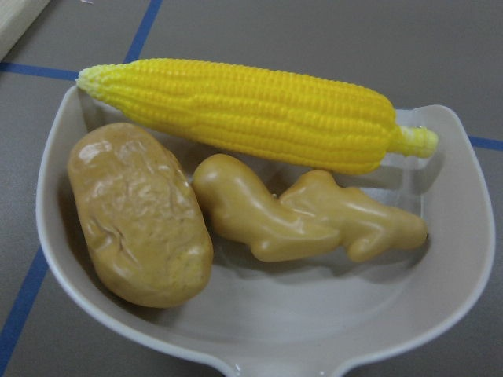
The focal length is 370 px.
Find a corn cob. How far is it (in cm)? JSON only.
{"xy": [294, 118], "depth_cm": 19.8}
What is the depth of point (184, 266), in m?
0.154
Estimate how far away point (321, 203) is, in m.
0.189
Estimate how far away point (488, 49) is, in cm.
34.7
